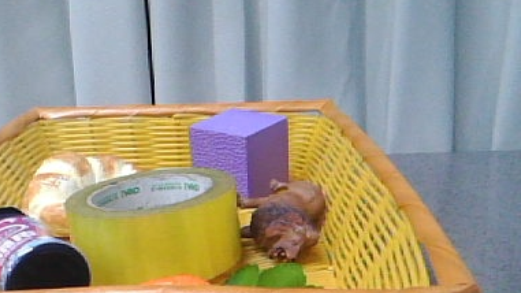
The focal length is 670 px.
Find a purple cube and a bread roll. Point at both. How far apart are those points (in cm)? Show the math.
Purple cube: pixel (241, 148), depth ≈ 52.3 cm
Bread roll: pixel (67, 180), depth ≈ 49.8 cm
Gap across the image ≈ 13.2 cm
Depth gap = 52.3 − 49.8 = 2.5 cm
Distance = √(gap across the image² + depth gap²) = √(13.2² + 2.5²) = 13.4 cm
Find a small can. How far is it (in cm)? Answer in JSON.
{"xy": [21, 253], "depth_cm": 34.8}
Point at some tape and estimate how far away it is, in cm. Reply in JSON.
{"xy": [157, 226], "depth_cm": 38.5}
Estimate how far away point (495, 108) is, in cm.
74.4
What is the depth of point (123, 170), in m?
0.526
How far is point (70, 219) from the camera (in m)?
0.409
